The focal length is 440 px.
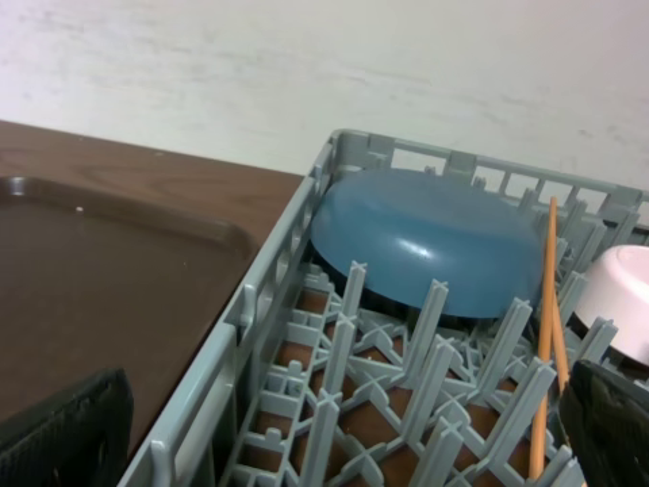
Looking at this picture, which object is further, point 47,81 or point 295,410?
point 47,81

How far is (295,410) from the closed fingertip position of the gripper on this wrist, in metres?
0.19

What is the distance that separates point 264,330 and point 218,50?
0.43 m

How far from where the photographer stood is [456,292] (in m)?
0.29

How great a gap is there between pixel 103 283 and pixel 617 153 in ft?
2.03

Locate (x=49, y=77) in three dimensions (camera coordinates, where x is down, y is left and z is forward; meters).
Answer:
(-0.225, 0.373, 0.603)

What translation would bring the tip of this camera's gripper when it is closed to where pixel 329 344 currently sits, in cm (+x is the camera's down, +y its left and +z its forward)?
(3.9, -0.1, 22.8)

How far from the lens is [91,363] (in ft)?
0.98

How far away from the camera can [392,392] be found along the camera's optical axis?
11.92 inches

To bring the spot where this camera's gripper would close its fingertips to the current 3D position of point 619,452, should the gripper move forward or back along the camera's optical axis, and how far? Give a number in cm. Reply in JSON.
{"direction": "back", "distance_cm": 1.8}

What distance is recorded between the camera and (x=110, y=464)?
0.09 metres

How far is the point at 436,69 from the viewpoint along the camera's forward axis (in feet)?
1.77

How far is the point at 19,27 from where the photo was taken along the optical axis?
1.891 feet

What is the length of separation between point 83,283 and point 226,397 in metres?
0.22

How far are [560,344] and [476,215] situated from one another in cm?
11.0

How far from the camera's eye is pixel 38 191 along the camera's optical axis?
464mm

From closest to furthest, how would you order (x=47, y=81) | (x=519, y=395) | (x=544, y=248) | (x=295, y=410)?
(x=519, y=395)
(x=295, y=410)
(x=544, y=248)
(x=47, y=81)

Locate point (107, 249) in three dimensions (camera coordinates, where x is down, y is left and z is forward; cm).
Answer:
(0.6, 19.8, 40.7)

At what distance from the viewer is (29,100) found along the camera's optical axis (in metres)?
0.62

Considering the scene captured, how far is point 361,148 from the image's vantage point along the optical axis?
1.652 ft

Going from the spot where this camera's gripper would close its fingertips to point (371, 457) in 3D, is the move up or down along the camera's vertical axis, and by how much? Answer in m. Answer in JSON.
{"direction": "down", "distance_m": 0.084}

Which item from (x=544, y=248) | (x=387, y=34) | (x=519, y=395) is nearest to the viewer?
(x=519, y=395)

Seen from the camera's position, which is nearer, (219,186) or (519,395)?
(519,395)

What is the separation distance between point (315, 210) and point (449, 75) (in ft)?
0.96

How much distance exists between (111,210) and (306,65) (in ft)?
0.95

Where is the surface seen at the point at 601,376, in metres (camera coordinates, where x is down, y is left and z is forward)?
(0.026, -0.053, 0.082)
